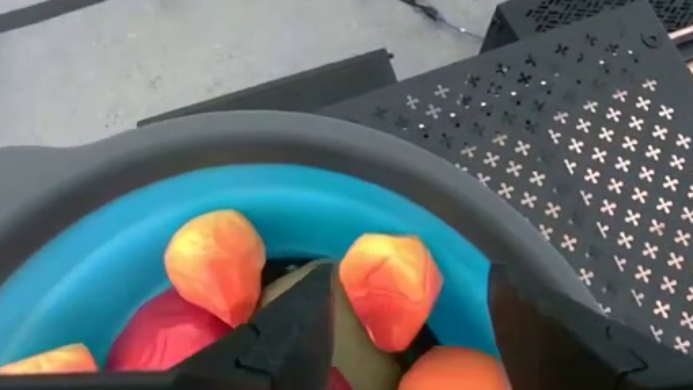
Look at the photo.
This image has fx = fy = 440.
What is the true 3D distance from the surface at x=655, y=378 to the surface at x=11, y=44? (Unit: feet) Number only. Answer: 5.9
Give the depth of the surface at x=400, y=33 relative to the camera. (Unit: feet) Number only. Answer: 4.3
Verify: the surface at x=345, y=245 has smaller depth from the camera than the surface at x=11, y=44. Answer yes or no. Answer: yes
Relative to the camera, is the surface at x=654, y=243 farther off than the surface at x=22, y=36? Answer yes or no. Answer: no
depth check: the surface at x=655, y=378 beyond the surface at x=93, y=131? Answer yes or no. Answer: no
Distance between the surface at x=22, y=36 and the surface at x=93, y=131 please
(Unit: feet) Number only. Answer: 1.4
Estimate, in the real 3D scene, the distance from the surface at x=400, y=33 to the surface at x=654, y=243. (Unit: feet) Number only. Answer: 4.1
